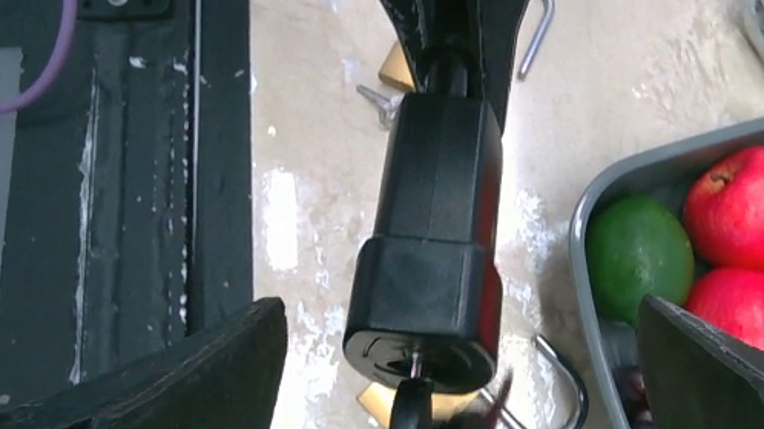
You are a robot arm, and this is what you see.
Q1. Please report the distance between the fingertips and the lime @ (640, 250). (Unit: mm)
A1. ~214 millimeters

